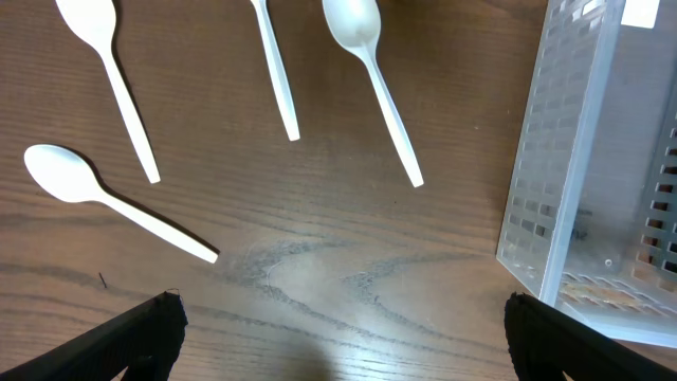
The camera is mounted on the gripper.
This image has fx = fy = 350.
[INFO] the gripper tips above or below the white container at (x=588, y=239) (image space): Below
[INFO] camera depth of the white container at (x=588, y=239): 27 cm
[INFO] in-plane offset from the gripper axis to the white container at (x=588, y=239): 20 cm right and 8 cm down
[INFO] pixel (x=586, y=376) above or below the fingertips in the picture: Below
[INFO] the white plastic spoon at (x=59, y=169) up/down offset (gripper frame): 3 cm down
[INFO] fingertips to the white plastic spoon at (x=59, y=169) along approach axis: 17 cm
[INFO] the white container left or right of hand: Right
